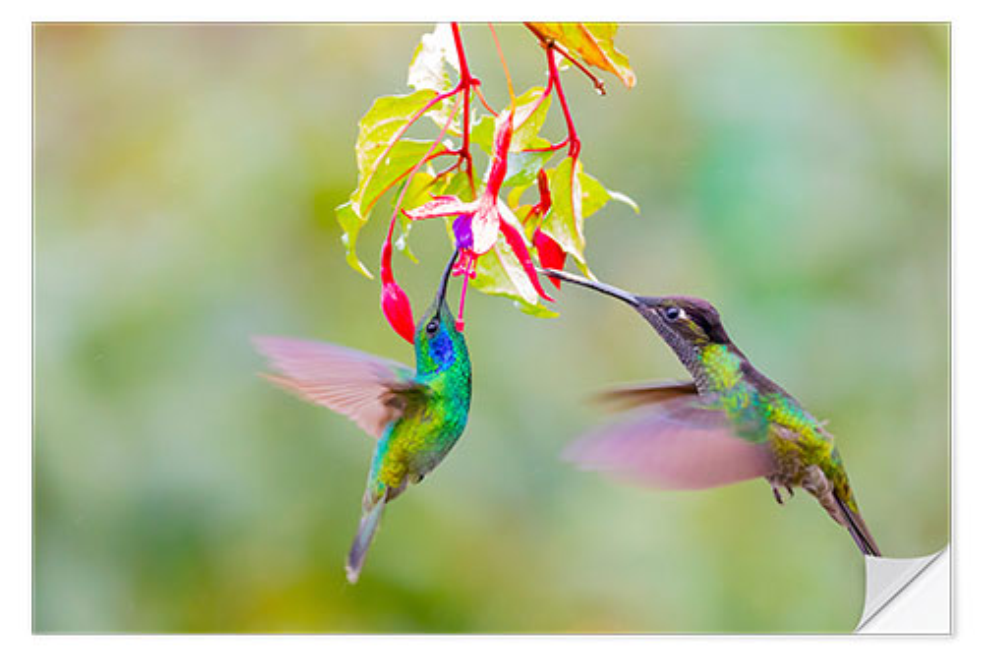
Would you say the spot at (x=203, y=301) is behind the hummingbird located at (x=716, y=419), depth-wise, from the camera's view?
Yep
How far from the camera would you say the hanging blossom located at (x=484, y=219) is? Give it in cm. A rough figure will do. Leave out the unit.
43
How far is the spot at (x=883, y=349) from where the picture was taken? Give it in cm. A rough figure will do. Leave out the unit.
61
Work out how far the spot at (x=643, y=79) is from the camera's viewpoint. Give it in cm. A rough figure will do. Leave out the unit.
62
